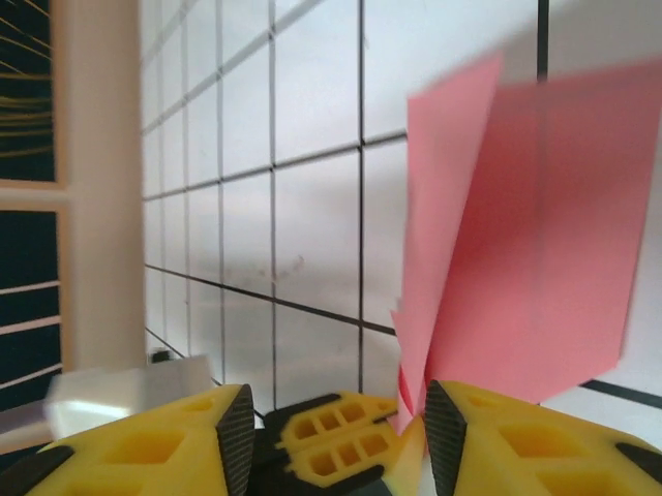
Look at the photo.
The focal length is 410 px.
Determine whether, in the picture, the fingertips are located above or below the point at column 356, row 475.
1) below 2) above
2)
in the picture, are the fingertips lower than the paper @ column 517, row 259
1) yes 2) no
1)
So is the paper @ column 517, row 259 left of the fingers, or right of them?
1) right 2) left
1)
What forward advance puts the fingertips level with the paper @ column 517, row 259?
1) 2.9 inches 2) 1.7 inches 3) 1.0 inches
1)
